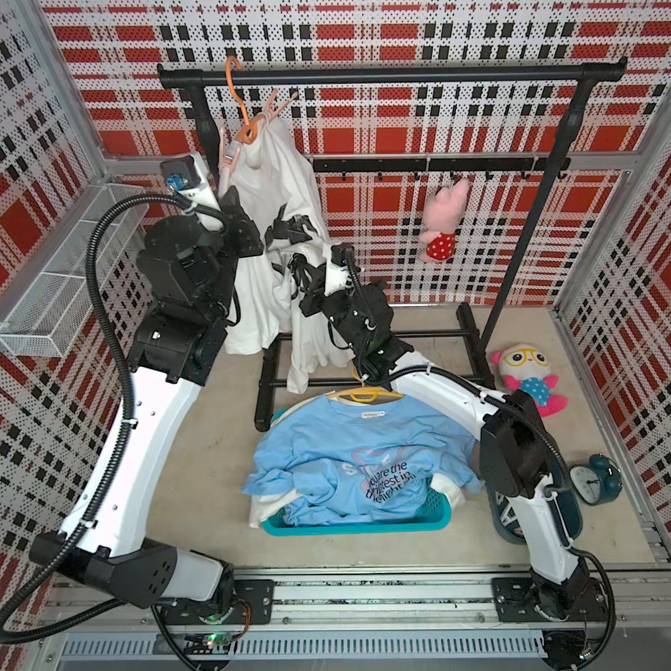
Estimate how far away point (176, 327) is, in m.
0.445
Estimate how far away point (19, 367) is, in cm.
70.1
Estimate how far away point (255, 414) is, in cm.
98.8
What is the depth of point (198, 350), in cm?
43.9
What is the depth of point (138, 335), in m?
0.453
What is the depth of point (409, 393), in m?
0.663
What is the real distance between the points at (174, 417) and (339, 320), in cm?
34.2
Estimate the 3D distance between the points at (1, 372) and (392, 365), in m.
0.632
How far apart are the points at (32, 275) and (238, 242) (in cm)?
43.2
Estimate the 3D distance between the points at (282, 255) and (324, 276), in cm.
12.4
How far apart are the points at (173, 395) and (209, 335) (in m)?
0.073
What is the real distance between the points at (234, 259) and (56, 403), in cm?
54.9
